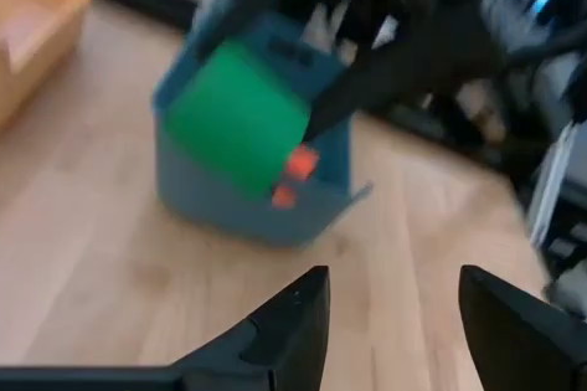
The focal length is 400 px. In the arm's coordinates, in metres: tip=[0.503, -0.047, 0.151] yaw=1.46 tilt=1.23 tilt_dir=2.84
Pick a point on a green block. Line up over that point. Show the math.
Green block: at (230, 117)
Going straight down, the gripper lands: below the picture
Gap right in the picture ~ -0.055 m
Gap up in the picture ~ 0.026 m
Picture right, in the arm's axes = (cos(yaw), sin(yaw)) = (cos(1.46), sin(1.46)) = (0.111, 0.994)
Picture up, in the arm's axes = (-sin(yaw), cos(yaw)) = (-0.994, 0.111)
Move = gap right * picture right + gap up * picture up = -0.055 * (0.111, 0.994) + 0.026 * (-0.994, 0.111) = (-0.032, -0.052) m
New position = tip + move = (0.503, -0.047) + (-0.032, -0.052) = (0.471, -0.099) m
Distance to move = sqrt((-0.032)**2 + (-0.052)**2) = 0.061 m
Lined up before moving (within 0.02 m)? 0.061 >= 0.02, so no
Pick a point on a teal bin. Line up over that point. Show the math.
Teal bin: at (230, 206)
Going straight down, the gripper lands: below the picture
Gap right in the picture ~ -0.045 m
Gap up in the picture ~ 0.129 m
Picture right, in the arm's axes = (cos(yaw), sin(yaw)) = (cos(1.46), sin(1.46)) = (0.111, 0.994)
Picture up, in the arm's axes = (-sin(yaw), cos(yaw)) = (-0.994, 0.111)
Move = gap right * picture right + gap up * picture up = -0.045 * (0.111, 0.994) + 0.129 * (-0.994, 0.111) = (-0.133, -0.030) m
New position = tip + move = (0.503, -0.047) + (-0.133, -0.030) = (0.370, -0.077) m
Distance to move = sqrt((-0.133)**2 + (-0.030)**2) = 0.136 m
Lined up before moving (within 0.02 m)? 0.136 >= 0.02, so no
